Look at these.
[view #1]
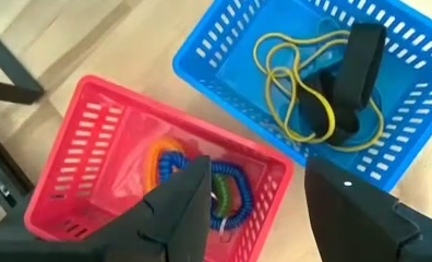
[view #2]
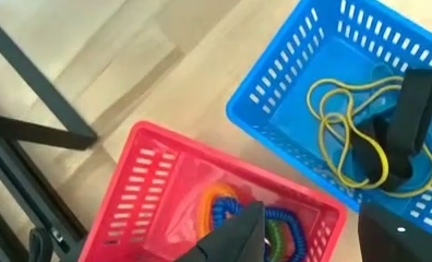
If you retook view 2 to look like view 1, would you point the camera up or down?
down
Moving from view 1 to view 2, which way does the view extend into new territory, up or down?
up
